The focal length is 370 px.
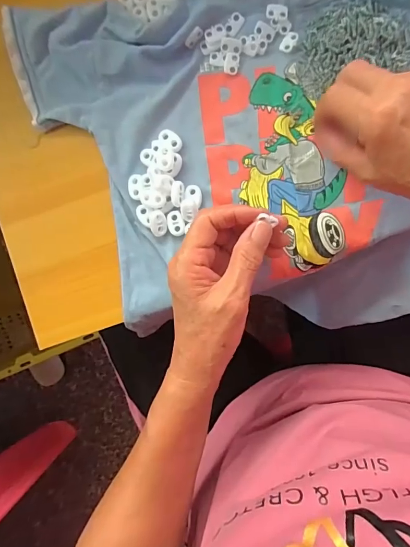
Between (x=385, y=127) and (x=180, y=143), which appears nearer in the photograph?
(x=385, y=127)

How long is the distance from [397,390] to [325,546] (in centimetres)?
19.8

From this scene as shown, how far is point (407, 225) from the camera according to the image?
29.9cm

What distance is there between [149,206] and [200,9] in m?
0.18

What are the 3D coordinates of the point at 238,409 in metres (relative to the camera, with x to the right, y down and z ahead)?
(0.038, 0.148, 0.406)

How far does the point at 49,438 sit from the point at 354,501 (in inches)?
31.62

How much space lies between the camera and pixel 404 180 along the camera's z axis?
24.1cm

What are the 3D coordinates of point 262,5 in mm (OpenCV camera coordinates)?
(50, -232, 303)

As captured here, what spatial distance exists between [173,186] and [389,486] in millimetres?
271

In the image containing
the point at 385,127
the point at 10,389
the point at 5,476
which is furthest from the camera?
the point at 10,389

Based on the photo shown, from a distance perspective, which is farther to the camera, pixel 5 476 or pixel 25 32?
pixel 5 476

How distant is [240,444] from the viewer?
1.146 feet

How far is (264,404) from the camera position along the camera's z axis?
38.1 cm

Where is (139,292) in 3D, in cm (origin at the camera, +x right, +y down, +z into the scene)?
(-5.9, 1.6, 33.7)

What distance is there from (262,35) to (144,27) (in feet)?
0.34

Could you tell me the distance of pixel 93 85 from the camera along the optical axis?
337mm

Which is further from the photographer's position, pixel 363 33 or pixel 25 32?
pixel 25 32

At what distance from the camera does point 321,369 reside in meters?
0.39

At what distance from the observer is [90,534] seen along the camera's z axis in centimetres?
31.0

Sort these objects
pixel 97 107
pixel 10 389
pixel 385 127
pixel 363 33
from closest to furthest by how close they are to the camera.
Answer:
pixel 385 127
pixel 363 33
pixel 97 107
pixel 10 389

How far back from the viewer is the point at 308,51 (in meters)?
0.31

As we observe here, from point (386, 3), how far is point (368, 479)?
0.37m

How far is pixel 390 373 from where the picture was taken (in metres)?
0.37
